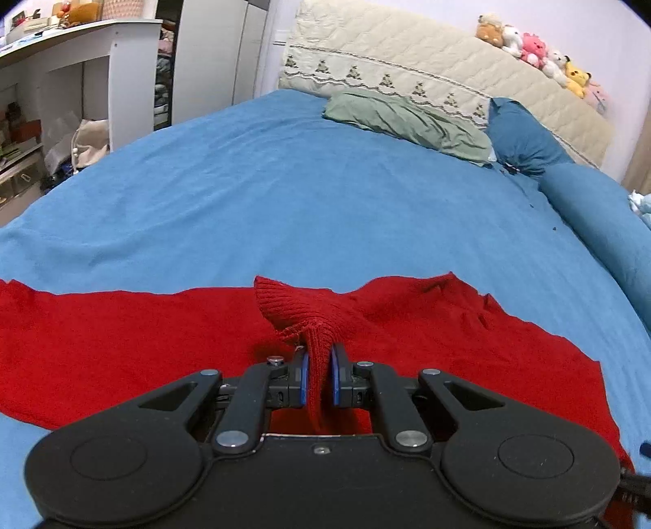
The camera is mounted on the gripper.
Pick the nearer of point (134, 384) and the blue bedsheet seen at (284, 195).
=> point (134, 384)
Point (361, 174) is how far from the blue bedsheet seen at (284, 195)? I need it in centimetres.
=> 20.2 cm
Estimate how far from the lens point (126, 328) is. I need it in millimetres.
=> 204 mm
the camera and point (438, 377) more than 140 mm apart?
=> no
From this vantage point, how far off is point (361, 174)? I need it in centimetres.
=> 54.6 cm
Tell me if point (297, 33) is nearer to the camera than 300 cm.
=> yes
